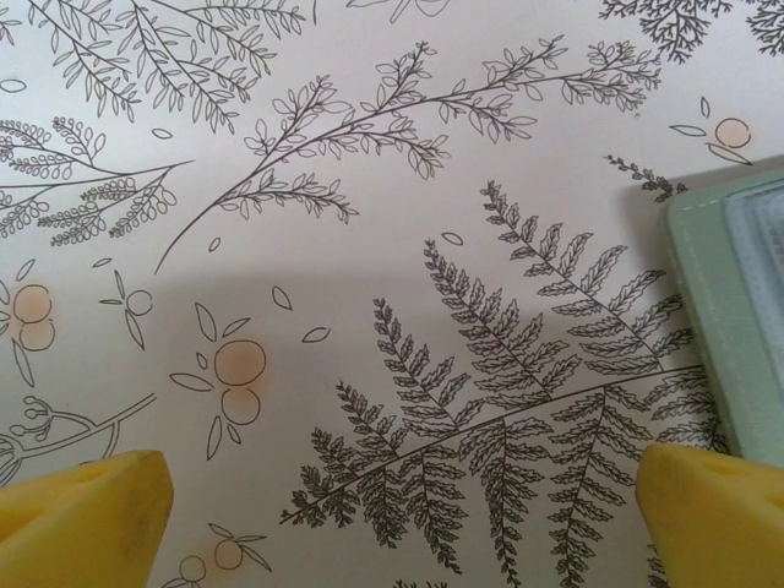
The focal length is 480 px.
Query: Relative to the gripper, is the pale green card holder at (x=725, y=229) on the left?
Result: No
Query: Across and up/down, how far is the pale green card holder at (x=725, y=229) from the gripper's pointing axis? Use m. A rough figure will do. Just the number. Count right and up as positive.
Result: (0.07, 0.04)
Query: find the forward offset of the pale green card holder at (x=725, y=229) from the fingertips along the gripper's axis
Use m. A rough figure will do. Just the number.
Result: 0.02
